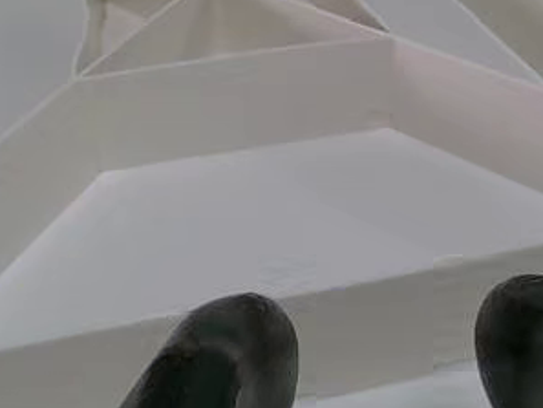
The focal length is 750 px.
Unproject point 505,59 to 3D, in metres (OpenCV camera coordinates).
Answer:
(0.092, -0.056, 0.285)

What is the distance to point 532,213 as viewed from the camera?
0.20 metres

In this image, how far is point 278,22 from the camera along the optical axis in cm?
27.0

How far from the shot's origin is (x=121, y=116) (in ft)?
0.76

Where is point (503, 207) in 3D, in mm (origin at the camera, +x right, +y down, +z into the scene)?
(67, 1, 209)

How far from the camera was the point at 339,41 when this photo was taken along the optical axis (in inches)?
9.14

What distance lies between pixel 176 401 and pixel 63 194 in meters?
0.16

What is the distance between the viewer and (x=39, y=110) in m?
0.21

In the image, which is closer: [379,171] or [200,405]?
[200,405]

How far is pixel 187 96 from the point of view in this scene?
0.23 metres

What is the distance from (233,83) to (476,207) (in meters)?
0.08

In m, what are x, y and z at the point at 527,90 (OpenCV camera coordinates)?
(0.072, -0.032, 0.203)

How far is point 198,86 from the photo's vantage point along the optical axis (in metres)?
0.23

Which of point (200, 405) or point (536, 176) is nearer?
point (200, 405)

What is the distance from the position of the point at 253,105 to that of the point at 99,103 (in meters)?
0.05

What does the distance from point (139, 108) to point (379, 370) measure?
12.6cm

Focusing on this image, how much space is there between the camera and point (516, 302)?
90mm

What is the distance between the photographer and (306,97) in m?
0.24

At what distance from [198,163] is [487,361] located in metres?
0.16

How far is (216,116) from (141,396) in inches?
6.76
